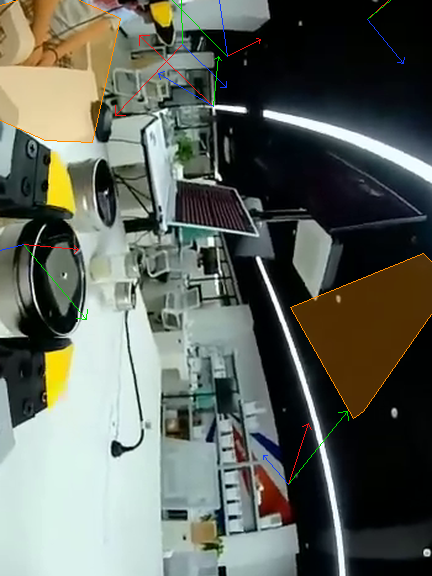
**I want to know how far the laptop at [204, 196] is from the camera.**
80 centimeters

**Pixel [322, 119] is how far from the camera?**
271 centimeters

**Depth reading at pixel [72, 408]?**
29 centimeters

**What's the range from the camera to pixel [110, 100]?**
190 centimeters

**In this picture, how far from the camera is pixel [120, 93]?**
181 centimeters

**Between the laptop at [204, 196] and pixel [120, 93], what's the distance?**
202 centimeters

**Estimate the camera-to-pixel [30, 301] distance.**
7 centimeters

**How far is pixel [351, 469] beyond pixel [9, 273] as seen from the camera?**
256 centimeters

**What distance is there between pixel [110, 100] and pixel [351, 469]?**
535 centimeters

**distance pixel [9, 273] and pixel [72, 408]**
31 centimeters

